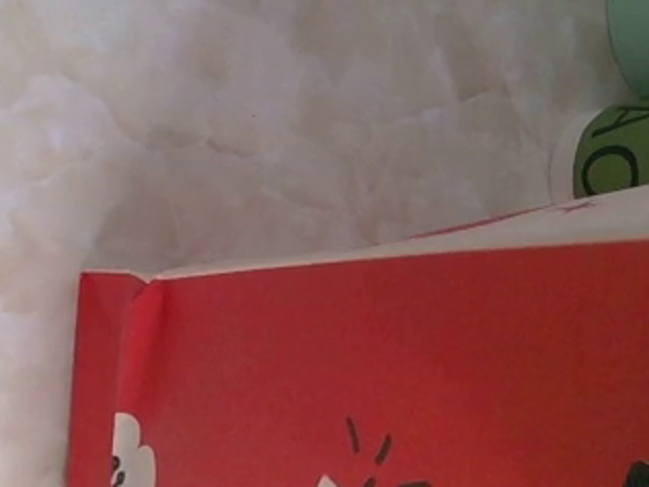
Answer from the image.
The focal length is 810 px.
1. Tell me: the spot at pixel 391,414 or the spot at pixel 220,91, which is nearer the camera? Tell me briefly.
The closer one is the spot at pixel 391,414.
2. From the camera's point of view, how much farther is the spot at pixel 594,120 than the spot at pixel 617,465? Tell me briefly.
Roughly 10.7 inches farther from the camera.
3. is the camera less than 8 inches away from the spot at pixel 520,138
no
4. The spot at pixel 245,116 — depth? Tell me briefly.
Looks like 11.3 inches.
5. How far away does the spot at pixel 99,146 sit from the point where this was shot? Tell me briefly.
It's roughly 10.0 inches from the lens.
